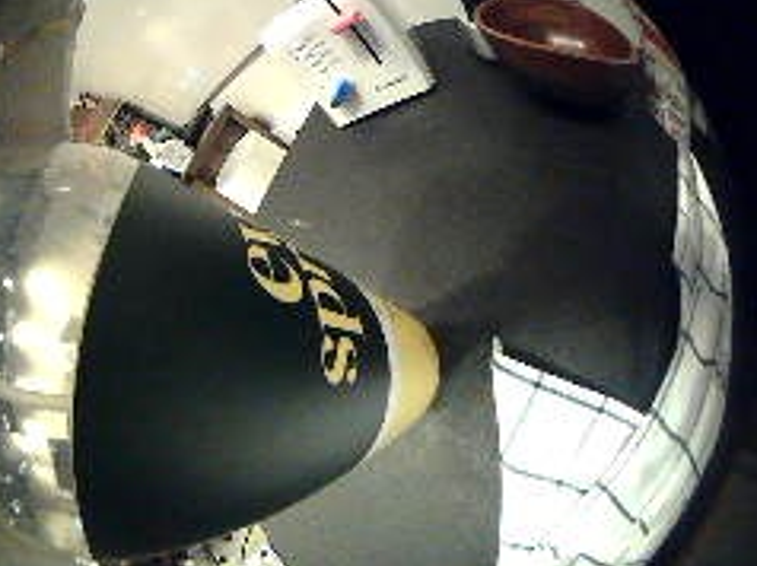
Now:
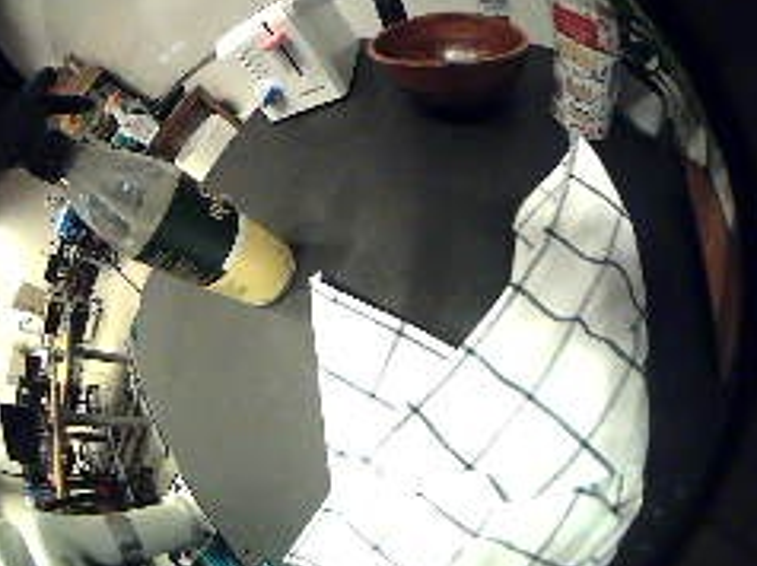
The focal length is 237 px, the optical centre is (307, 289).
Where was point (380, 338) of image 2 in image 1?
[582, 422]
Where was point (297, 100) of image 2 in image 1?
[372, 96]
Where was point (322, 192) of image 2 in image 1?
[454, 213]
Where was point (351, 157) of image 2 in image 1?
[478, 164]
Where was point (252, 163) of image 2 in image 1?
[328, 179]
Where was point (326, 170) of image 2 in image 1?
[448, 182]
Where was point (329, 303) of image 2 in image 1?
[523, 387]
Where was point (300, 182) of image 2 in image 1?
[414, 200]
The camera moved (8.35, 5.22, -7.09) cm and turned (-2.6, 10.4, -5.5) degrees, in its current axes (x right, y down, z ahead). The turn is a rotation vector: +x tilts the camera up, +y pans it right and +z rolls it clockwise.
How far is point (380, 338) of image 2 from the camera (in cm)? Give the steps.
In image 1: (582, 422)
Lens distortion: too large to triangulate
Depth by eye ≈ 17.6 cm
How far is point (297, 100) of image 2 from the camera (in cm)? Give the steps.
In image 1: (372, 96)
Lens distortion: too large to triangulate
Depth by eye ≈ 32.7 cm
